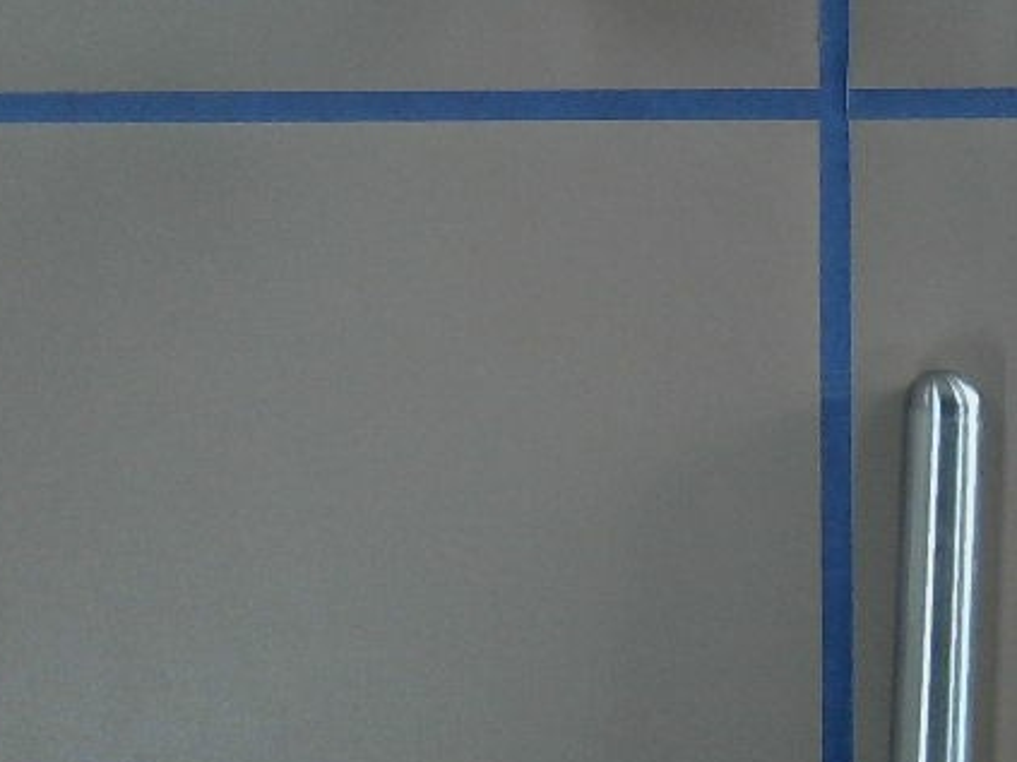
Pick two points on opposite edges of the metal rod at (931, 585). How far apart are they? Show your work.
Real span ~ 2.4 cm
Endpoints: (900, 584), (977, 587)
Span in pixels = sqrt((977 - 900)**2 + (587 - 584)**2) = 77 px
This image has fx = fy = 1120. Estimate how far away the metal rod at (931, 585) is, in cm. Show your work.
Depth = focal length * real span / span in pixels = 1120 * 2.4 / 77 = 34.9 cm
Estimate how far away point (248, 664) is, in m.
0.357
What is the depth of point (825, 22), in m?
0.356
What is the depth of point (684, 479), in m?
0.355
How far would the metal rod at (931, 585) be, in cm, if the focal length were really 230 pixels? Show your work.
Depth = focal length * real span / span in pixels = 230 * 2.4 / 77 = 7.2 cm
